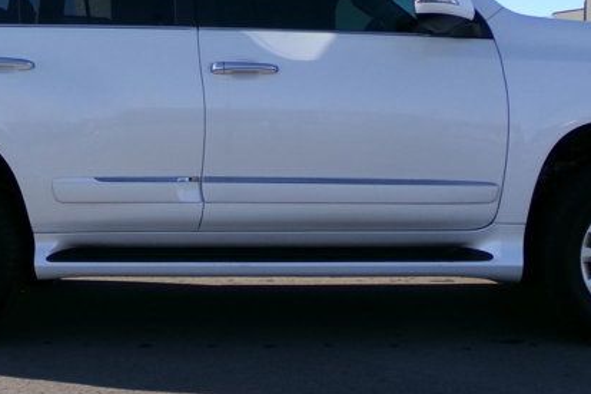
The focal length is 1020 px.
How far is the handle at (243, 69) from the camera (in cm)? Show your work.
Edges: (208, 68), (278, 68)
Real size ≈ 26.3 cm
Apparent size = 278 - 208 = 70 px
Depth = focal length · real size / apparent size = 1020 · 26.3 / 70 = 383.2 cm
